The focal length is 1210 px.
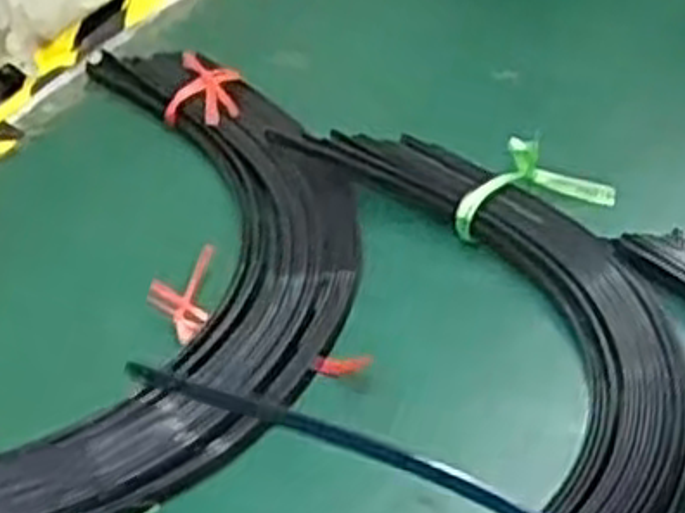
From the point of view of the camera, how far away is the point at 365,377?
0.858m

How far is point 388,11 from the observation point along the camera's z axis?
1081mm

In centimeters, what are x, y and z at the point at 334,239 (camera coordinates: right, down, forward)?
(-0.5, -1.3, 97.4)

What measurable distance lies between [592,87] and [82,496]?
514 mm

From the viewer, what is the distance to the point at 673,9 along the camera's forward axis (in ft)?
3.341

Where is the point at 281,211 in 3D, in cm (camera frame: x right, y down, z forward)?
(-4.8, -3.6, 98.8)

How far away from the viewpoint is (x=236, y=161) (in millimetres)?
1013

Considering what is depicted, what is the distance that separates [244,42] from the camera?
3.629 ft

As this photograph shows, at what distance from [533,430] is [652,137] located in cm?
29.1

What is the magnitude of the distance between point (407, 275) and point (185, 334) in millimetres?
170

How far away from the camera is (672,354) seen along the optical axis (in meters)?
0.818

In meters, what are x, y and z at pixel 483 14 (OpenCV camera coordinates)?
(0.120, -0.204, 1.032)

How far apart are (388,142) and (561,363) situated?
241 mm

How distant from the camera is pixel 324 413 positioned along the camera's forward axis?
0.855 meters

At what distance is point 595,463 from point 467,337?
0.135 metres

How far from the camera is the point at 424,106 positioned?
99.1 cm

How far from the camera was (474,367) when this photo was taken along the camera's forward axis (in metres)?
0.847

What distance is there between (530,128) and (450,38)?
114 millimetres
